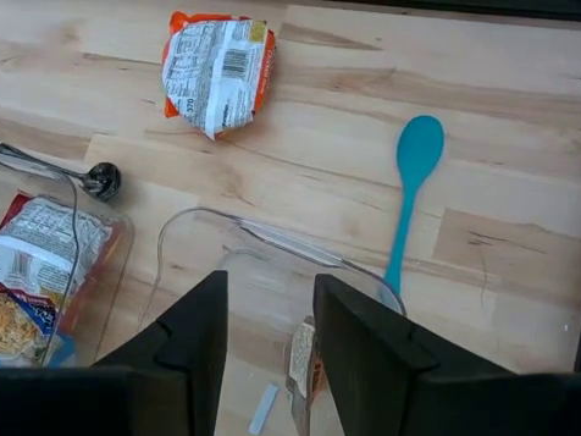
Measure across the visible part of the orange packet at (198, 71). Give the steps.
True size ≈ 10.7 cm
Opposite edges: (161, 64), (265, 85)
Size in pixels = √((265 - 161)² + (85 - 64)²) = 106 px
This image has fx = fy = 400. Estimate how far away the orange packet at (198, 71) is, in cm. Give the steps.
Depth = focal length · true size / size in pixels = 400 · 10.7 / 106 = 40.4 cm
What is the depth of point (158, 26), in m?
0.451
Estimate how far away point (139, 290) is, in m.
0.389
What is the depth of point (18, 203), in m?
0.434
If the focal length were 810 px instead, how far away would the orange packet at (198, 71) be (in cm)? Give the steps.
Depth = focal length · true size / size in pixels = 810 · 10.7 / 106 = 81.8 cm
